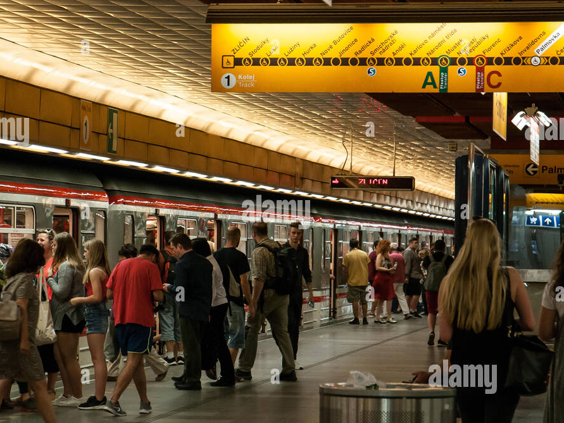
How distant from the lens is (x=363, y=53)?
7.92 meters

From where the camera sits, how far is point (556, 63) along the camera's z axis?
306 inches

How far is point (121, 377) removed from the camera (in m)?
9.45

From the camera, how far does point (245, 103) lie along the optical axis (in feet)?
50.3

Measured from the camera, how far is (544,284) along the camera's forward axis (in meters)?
11.4

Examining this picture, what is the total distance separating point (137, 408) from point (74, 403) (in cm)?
67

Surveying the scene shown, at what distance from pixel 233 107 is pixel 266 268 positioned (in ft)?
15.0

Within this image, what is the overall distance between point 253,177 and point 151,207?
3.78 metres

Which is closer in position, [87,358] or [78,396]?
[78,396]

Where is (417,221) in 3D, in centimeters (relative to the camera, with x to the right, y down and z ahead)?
(523, 41, 3894)

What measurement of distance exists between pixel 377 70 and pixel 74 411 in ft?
14.8

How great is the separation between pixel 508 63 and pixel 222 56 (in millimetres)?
2208

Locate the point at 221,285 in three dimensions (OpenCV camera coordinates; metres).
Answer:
(-0.71, 0.86, 11.71)

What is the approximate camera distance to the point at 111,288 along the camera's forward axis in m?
9.93

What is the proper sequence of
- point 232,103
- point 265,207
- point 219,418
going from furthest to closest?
point 265,207 → point 232,103 → point 219,418

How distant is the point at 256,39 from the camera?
7929 mm

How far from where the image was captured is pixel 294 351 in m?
13.3

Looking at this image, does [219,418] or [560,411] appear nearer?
[560,411]

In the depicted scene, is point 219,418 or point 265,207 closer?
point 219,418

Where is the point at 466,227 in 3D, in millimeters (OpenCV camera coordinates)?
(1344, 114, 7364)

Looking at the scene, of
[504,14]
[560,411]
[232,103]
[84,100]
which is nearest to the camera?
[560,411]

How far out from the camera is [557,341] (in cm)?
537

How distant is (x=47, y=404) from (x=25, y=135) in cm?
459
